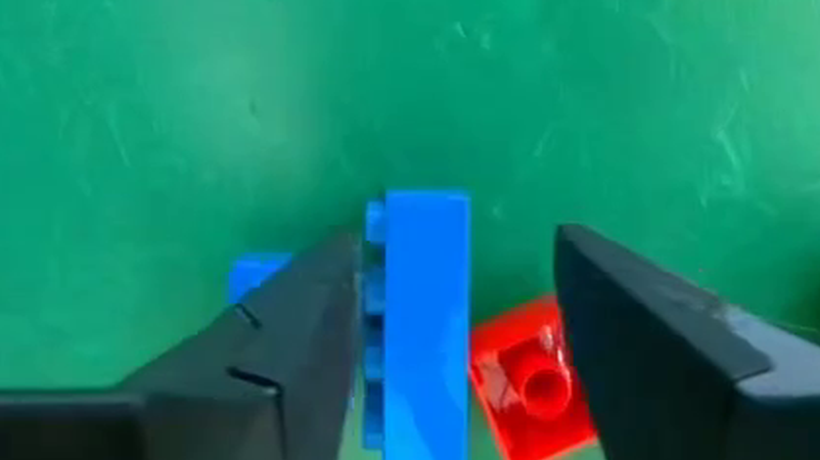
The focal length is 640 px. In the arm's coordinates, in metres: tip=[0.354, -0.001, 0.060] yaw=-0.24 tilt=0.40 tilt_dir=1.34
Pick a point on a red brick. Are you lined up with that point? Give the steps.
Red brick: at (531, 382)
Going straight down, the gripper lands at: (470, 257)
Offset right in the image ≈ 0.019 m
Offset up in the image ≈ -0.036 m
Image right, in the arm's axes = (cos(yaw), sin(yaw)) = (cos(-0.24), sin(-0.24)) = (0.971, -0.238)
Image up, in the arm's axes = (-sin(yaw), cos(yaw)) = (0.238, 0.971)
Move = offset right · image right + offset up · image up = 0.019 · (0.971, -0.238) + (-0.036) · (0.238, 0.971) = (0.010, -0.039) m
Goal = tip + move = (0.354, -0.001) + (0.010, -0.039) = (0.364, -0.040) m
Distance to move = √(0.010² + (-0.039)²) = 0.040 m
Lined up (within 0.02 m)? 0.040 ≥ 0.02, so no
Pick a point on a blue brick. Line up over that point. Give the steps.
Blue brick: at (417, 335)
Going straight down, the gripper lands at: (470, 257)
Offset right in the image ≈ -0.009 m
Offset up in the image ≈ -0.014 m
Image right, in the arm's axes = (cos(yaw), sin(yaw)) = (cos(-0.24), sin(-0.24)) = (0.971, -0.238)
Image up, in the arm's axes = (-sin(yaw), cos(yaw)) = (0.238, 0.971)
Move = offset right · image right + offset up · image up = -0.009 · (0.971, -0.238) + (-0.014) · (0.238, 0.971) = (-0.012, -0.011) m
Goal = tip + move = (0.354, -0.001) + (-0.012, -0.011) = (0.342, -0.012) m
Distance to move = √((-0.012)² + (-0.011)²) = 0.016 m
Lined up to begin with (within 0.02 m)? 0.016 < 0.02, so yes
